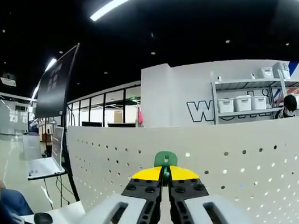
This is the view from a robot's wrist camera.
What's the depth of the green hook at pixel (165, 159) in this frame?
(A) 125 mm (B) 953 mm (C) 484 mm (D) 246 mm
Answer: (A) 125 mm
How far do you reckon the green hook at pixel (165, 159) is from the point at (203, 102)?
(A) 5235 mm (B) 10741 mm (C) 2551 mm
Answer: (C) 2551 mm
please estimate depth for the point at (147, 82)
(A) 1600 mm (B) 2933 mm
Answer: (B) 2933 mm
At what distance from the camera does the point at (241, 136) appear?
(A) 236 mm (B) 116 mm (C) 479 mm
Answer: (B) 116 mm
How far does the point at (129, 105) lie from the point of view of this shot?
(A) 3919 mm (B) 5609 mm
Answer: (A) 3919 mm
Tell me the distance between the camera and the point at (245, 190).
(A) 232 mm (B) 152 mm (C) 100 mm (D) 354 mm
Answer: (C) 100 mm
